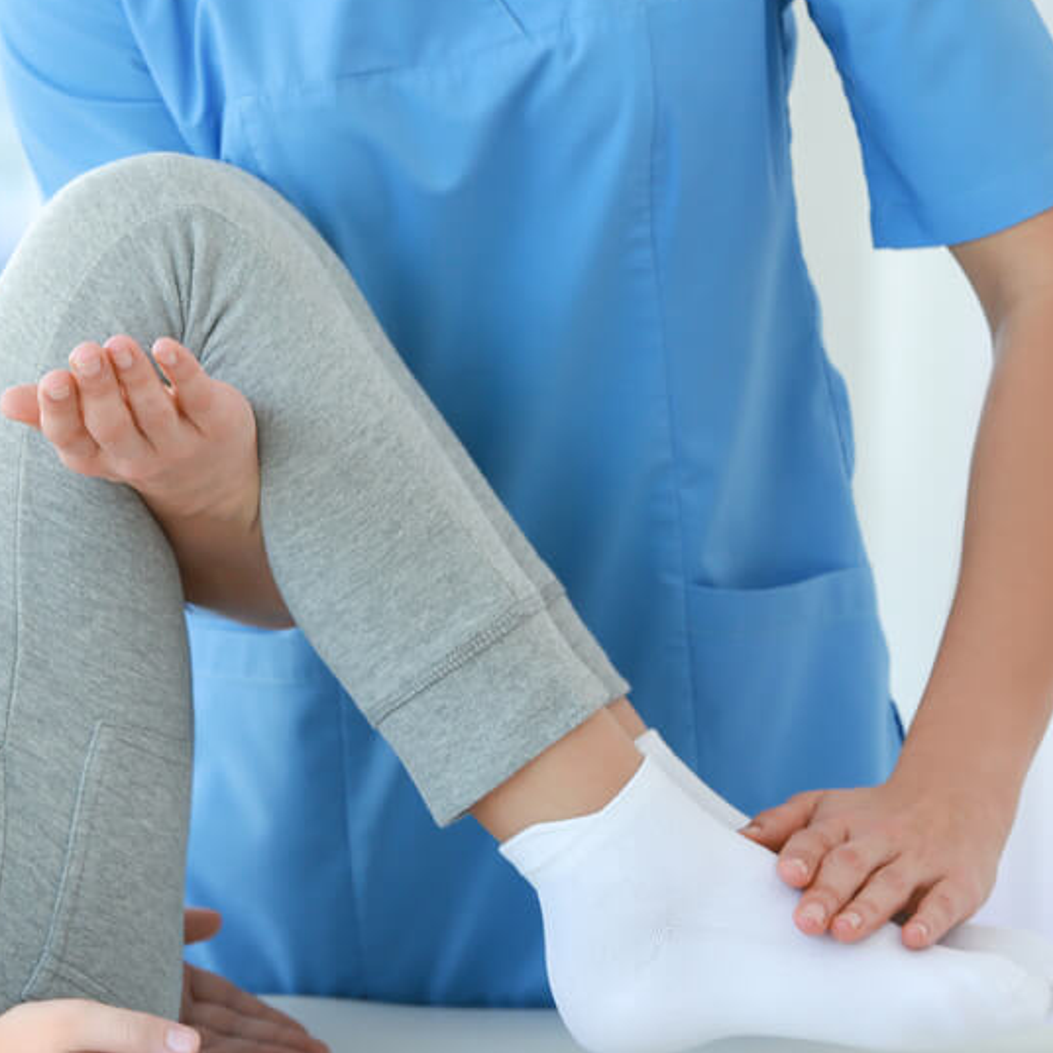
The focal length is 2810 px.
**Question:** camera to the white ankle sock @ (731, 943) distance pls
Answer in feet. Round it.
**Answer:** 4

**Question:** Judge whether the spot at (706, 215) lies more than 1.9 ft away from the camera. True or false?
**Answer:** true

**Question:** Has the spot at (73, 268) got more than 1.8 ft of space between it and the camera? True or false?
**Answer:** true

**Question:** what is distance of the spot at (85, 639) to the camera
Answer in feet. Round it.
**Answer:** 4

